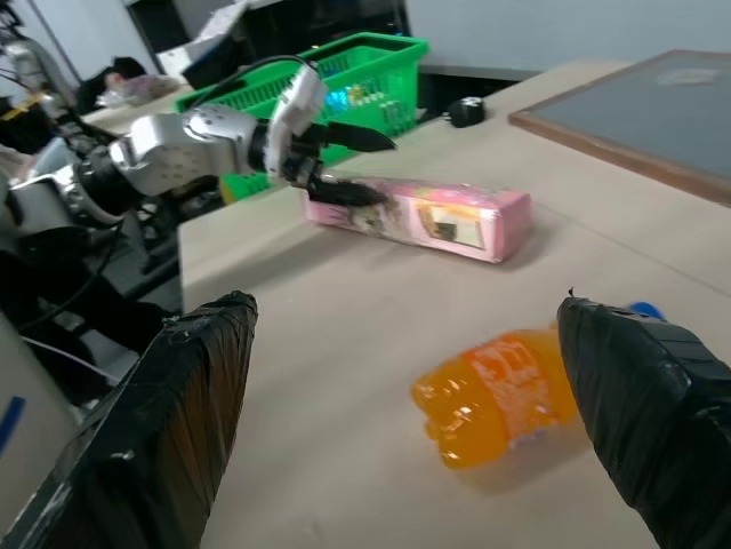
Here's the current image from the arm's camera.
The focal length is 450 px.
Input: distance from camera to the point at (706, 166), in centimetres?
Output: 39.4 centimetres
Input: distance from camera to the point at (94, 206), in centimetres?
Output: 42.7 centimetres
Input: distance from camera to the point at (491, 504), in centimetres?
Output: 23.5 centimetres
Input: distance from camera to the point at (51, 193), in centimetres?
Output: 42.0 centimetres
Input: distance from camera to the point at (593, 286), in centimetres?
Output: 34.0 centimetres
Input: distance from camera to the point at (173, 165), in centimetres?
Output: 41.9 centimetres
